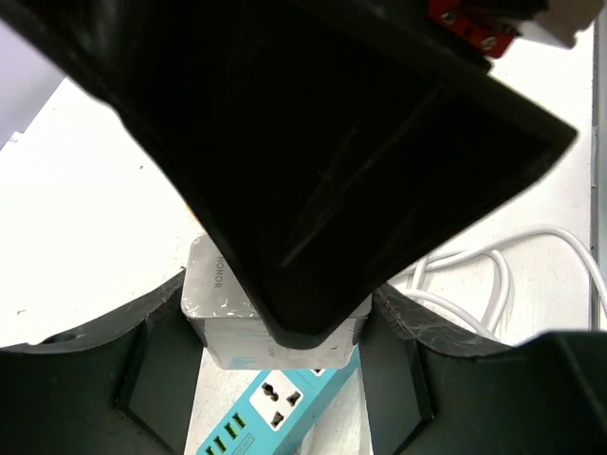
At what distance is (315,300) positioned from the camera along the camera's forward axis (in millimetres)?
87

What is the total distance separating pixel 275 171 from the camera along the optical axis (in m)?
0.065

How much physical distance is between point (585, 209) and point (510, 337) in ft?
0.479

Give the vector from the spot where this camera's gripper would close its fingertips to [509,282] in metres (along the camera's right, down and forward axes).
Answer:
(0.191, 0.029, 0.172)

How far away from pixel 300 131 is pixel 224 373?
12.46 inches

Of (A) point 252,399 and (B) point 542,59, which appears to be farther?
(B) point 542,59

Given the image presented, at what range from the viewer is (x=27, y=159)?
0.504m

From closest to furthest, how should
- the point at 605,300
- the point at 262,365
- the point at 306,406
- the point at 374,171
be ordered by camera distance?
the point at 374,171 < the point at 262,365 < the point at 306,406 < the point at 605,300

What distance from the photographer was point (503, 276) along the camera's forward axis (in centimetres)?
32.4

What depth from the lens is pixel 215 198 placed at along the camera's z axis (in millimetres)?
66

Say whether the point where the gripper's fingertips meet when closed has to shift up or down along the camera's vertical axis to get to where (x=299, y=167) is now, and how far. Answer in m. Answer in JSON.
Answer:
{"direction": "up", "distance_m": 0.028}

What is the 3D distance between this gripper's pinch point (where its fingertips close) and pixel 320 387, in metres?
0.158

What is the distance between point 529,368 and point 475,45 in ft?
0.178

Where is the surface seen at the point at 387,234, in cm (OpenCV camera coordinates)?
(1.8, 0.1, 7.6)

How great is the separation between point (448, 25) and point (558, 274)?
13.27 inches

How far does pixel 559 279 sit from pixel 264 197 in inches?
13.63

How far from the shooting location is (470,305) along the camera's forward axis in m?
0.323

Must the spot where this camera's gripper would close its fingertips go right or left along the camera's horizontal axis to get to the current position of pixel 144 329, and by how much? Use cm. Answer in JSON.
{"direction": "left", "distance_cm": 2.9}

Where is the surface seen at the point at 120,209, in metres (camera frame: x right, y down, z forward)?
(-0.206, -0.025, 0.436)

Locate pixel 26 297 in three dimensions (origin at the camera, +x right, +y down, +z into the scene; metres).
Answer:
(-0.298, 0.073, 0.406)

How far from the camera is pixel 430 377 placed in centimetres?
6.0

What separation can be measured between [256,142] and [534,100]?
454 mm

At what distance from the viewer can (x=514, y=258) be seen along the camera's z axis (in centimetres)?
33.4

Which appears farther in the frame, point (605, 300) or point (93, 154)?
point (93, 154)

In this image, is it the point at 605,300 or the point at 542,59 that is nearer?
the point at 605,300

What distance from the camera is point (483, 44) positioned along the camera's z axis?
64mm

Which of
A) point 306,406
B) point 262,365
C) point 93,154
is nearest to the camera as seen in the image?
point 262,365
